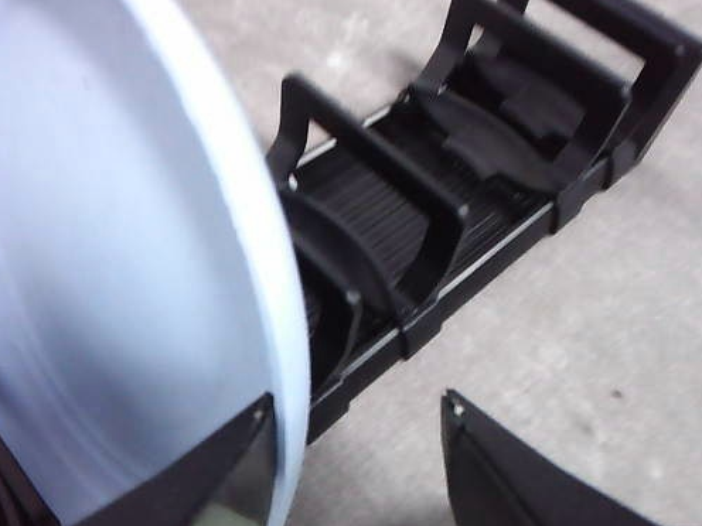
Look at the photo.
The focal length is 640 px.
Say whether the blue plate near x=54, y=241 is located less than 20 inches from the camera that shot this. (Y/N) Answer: Y
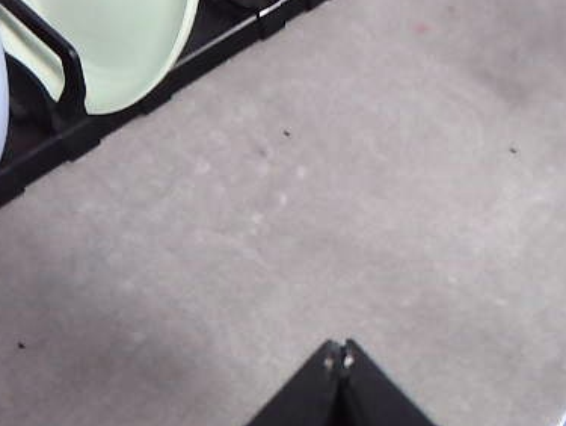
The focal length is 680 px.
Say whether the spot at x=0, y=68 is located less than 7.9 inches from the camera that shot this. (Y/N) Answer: N
